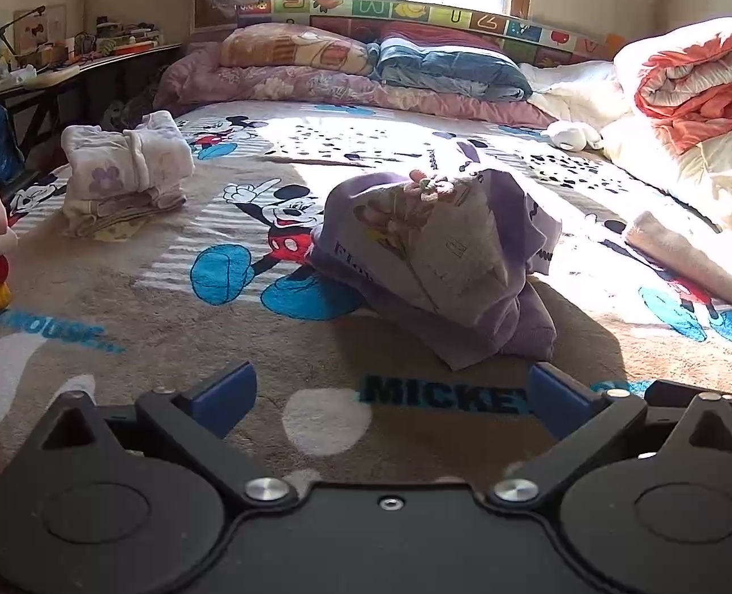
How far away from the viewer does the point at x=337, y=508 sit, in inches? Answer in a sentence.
The point at x=337, y=508 has a depth from the camera of 2.4 inches.
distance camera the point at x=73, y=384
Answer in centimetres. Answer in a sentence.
The point at x=73, y=384 appears at a camera distance of 31.8 centimetres.
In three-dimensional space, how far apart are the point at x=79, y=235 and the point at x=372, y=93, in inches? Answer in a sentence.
The estimated distance from the point at x=372, y=93 to the point at x=79, y=235 is 42.3 inches.
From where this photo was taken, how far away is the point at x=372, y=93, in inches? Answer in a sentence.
The depth of the point at x=372, y=93 is 51.1 inches.
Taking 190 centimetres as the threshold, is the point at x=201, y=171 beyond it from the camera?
Nope
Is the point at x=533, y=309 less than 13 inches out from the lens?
Nope
